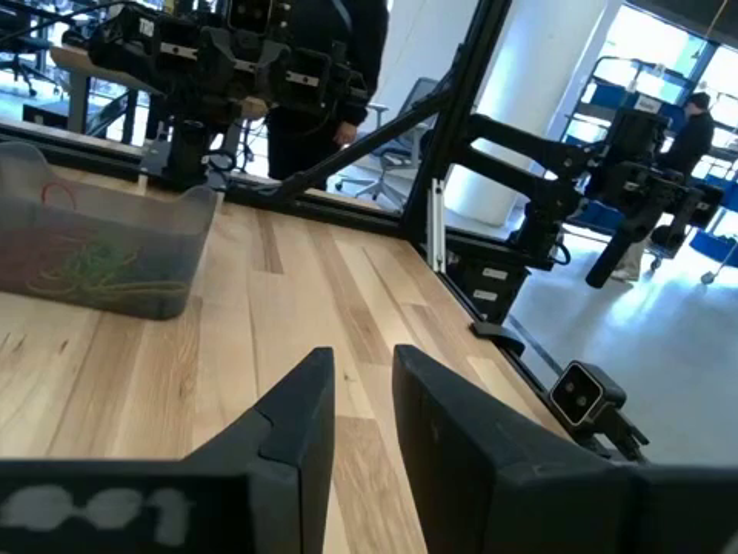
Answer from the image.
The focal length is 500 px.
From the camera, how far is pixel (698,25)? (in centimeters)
426.2 cm
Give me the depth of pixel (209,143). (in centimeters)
67.6 cm
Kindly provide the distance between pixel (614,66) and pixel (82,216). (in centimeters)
478.5 cm
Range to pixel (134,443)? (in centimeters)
27.7 cm
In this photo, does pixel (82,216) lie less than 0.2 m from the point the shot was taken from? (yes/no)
no
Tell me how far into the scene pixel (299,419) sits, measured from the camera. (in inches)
2.8 in
